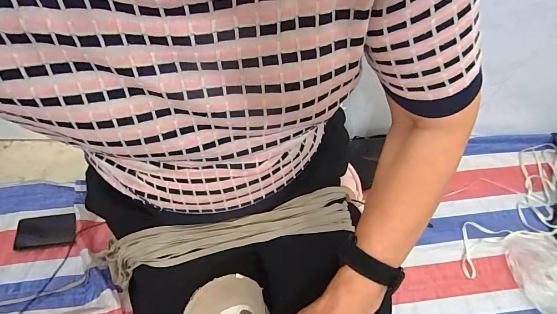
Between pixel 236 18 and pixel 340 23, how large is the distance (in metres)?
0.072

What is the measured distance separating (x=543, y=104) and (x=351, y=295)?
1.409m

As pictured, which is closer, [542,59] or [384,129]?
[384,129]

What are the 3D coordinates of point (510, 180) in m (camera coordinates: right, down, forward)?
(0.623, 0.062, 0.917)

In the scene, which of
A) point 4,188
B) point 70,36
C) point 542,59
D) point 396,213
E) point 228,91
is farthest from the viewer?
point 542,59

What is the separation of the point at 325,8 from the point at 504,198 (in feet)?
3.013

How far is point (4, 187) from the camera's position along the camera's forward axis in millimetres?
774

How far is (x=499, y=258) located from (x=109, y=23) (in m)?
0.924

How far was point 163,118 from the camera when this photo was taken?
0.241 metres

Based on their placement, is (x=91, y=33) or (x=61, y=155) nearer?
(x=91, y=33)

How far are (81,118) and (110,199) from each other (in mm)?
249

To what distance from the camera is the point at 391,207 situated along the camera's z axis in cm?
32.0

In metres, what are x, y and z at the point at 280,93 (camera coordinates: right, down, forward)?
(0.001, -0.046, 0.236)

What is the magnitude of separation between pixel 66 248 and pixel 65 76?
2.178 ft

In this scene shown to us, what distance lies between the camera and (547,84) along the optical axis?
132.9cm

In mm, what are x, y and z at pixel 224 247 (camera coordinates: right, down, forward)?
(-71, 117, 422)

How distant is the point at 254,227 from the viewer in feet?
1.392

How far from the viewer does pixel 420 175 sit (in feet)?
1.023

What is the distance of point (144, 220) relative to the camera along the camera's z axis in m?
0.415

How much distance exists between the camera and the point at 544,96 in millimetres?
1321

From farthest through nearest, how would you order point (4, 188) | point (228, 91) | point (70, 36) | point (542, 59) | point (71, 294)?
point (542, 59) → point (4, 188) → point (71, 294) → point (228, 91) → point (70, 36)

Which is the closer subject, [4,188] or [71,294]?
[71,294]

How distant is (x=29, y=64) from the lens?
0.625ft
